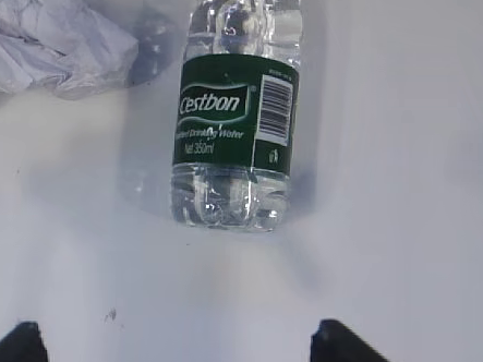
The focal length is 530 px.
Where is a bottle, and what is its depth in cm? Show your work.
Pixel: (239, 84)
Edges: (180, 99), (294, 109)
Span in the image = sqrt((294 - 180)^2 + (109 - 99)^2) = 114 px
True span ≈ 5.7 cm
Depth = focal length * true span / span in the image = 530 * 5.7 / 114 = 26.5 cm
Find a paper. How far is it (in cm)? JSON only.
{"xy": [23, 37], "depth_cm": 29.7}
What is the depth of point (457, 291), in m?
0.29
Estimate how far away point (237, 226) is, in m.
0.26
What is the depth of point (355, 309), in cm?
30.0
